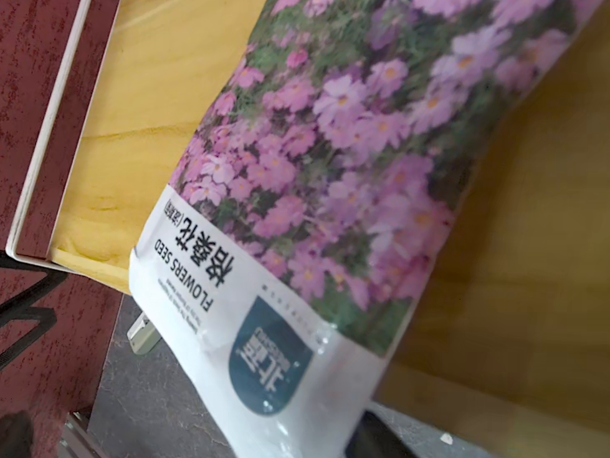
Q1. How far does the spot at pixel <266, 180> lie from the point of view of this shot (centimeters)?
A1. It's roughly 12.3 centimeters from the lens.

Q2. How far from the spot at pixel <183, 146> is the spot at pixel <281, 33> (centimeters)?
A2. I get 6.3 centimeters.

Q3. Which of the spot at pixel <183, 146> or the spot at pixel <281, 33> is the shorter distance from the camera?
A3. The spot at pixel <281, 33> is closer to the camera.

